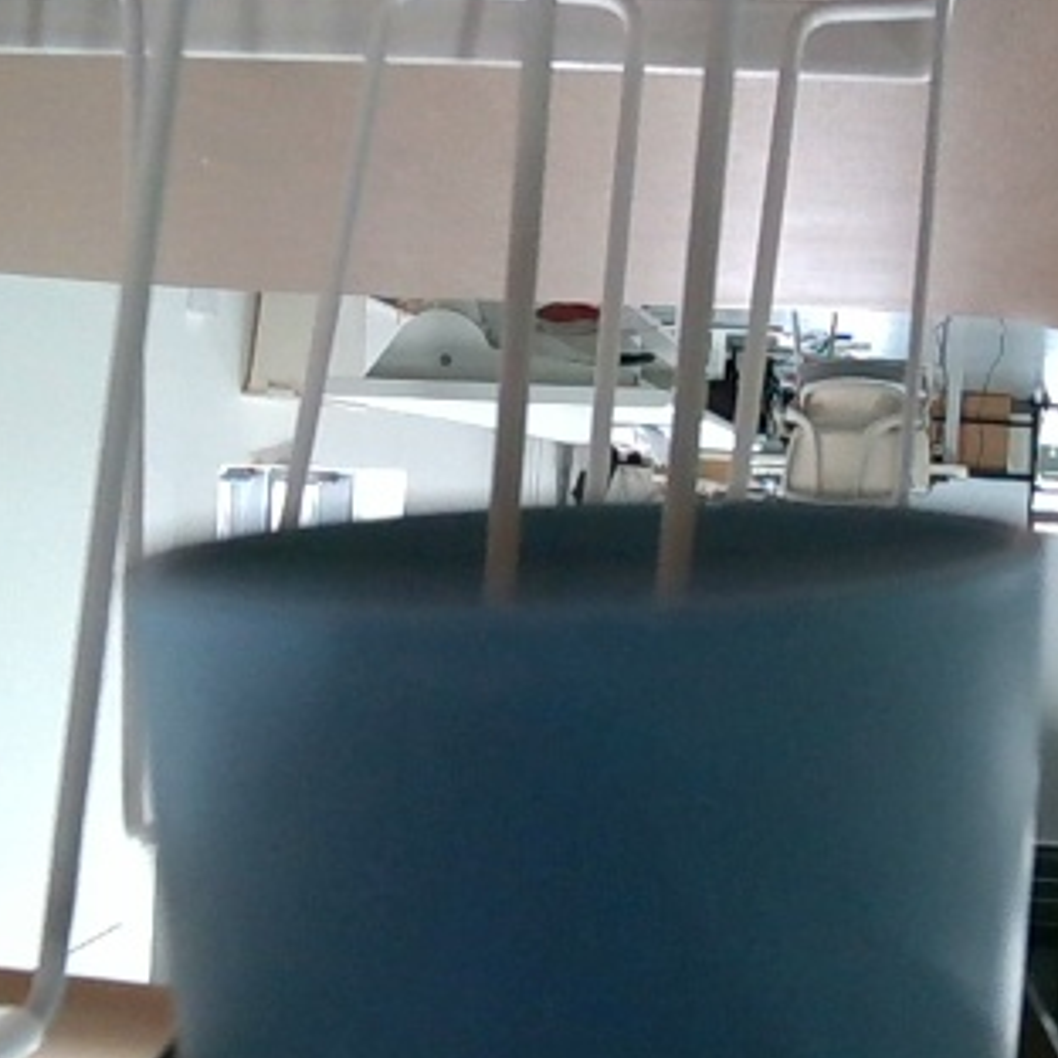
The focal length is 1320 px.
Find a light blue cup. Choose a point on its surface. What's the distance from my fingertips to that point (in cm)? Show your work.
Where the fingertips would meet: pixel (633, 1000), depth ~ 16.4 cm
Light blue cup: pixel (595, 910), depth ~ 9.3 cm
Ahead = object depth - fingertip depth = 9.3 - 16.4 = -7.1 cm
Right of the fingertips ~ 0.2 cm
Down from the fingertips ~ -3.4 cm
Straight-line distance = sqrt(ahead**2 + right**2 + down**2) = sqrt((-7.1)**2 + 0.2**2 + (-3.4)**2) = 7.9 cm
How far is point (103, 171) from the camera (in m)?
0.400
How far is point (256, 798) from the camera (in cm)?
9.6
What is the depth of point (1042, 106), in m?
0.281
